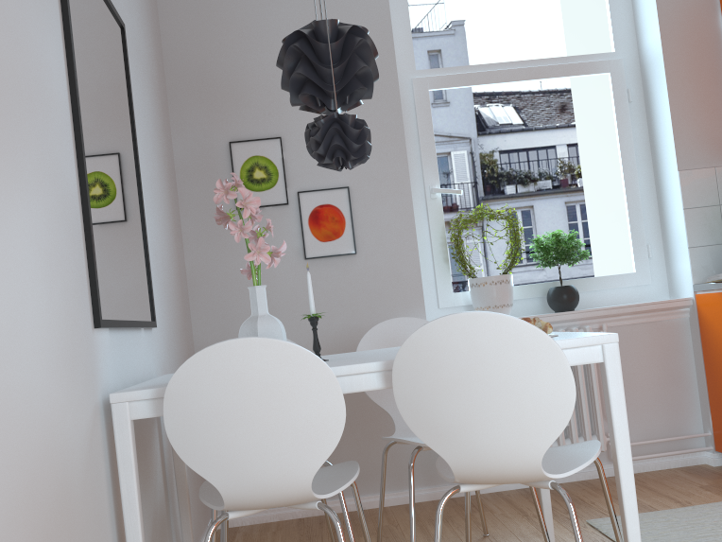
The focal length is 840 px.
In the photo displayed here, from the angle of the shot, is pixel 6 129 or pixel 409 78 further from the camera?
pixel 409 78

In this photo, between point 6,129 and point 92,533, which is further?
point 92,533

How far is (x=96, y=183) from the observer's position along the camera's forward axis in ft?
7.31

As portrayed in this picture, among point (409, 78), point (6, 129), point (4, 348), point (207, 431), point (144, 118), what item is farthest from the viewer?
point (409, 78)

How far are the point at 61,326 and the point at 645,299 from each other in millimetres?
3227

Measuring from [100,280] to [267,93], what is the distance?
6.75 feet

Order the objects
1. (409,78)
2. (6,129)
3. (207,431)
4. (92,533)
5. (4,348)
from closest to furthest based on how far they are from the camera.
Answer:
(4,348) → (6,129) → (92,533) → (207,431) → (409,78)

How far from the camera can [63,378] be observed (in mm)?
1751

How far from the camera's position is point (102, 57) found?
98.3 inches

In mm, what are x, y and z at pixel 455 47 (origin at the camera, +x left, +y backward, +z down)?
(-483, -4283, -1134)

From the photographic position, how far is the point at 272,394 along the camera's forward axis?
1.95m

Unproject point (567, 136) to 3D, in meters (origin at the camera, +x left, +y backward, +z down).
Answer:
(-1.05, -4.26, -0.68)

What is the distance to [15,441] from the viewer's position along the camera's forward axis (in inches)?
56.1

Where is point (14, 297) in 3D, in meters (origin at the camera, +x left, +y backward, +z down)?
(0.62, -1.51, 0.05)

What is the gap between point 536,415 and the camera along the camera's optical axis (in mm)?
1924

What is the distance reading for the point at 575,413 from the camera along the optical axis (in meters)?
3.98

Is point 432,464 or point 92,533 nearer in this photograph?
point 92,533

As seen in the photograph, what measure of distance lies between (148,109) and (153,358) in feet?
3.56

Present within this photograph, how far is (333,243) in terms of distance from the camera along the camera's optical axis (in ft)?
13.0

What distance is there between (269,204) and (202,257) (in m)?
0.40

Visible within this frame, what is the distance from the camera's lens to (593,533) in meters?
3.05

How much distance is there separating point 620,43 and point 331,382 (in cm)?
310

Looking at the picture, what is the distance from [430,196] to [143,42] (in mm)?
1550
